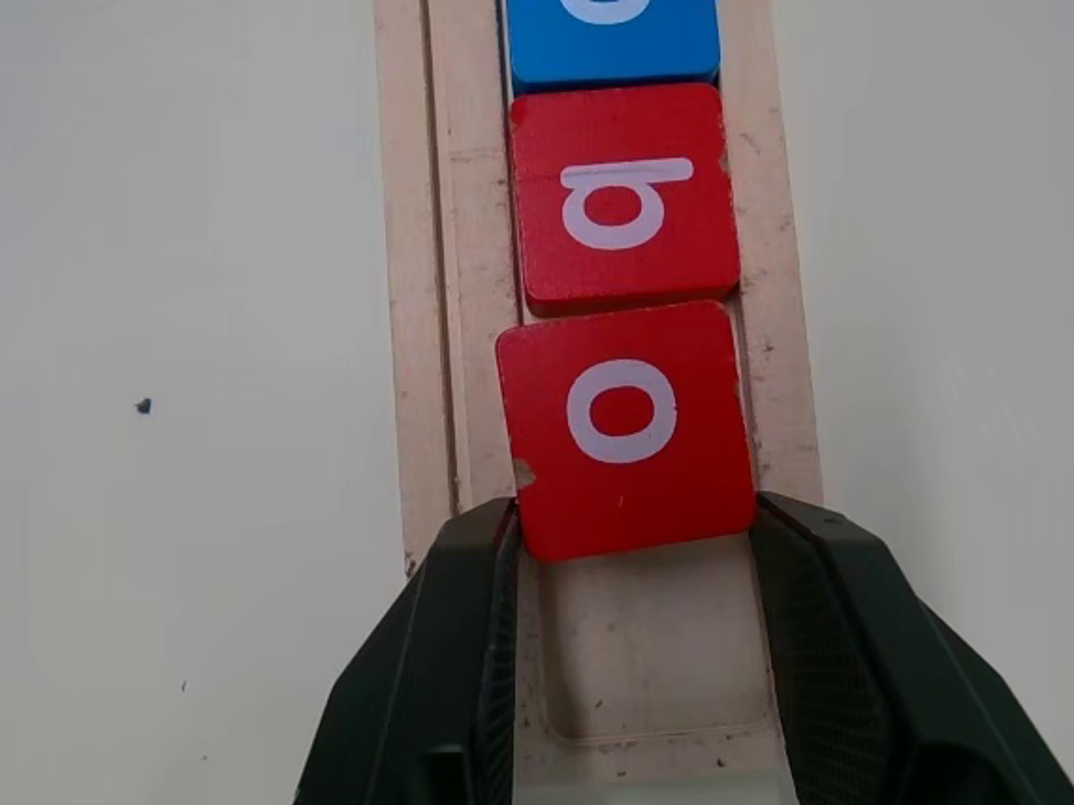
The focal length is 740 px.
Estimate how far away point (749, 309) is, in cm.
11.4
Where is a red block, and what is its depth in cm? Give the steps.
Location: (629, 437)
Edges: (610, 315), (643, 546)
Apparent size = √((643 − 610)² + (546 − 315)²) = 233 px
Real size ≈ 2.9 cm
Distance from the camera = focal length × real size ÷ apparent size = 740 × 2.9 ÷ 233 = 9.2 cm
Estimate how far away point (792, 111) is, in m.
0.120
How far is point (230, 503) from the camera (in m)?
0.113
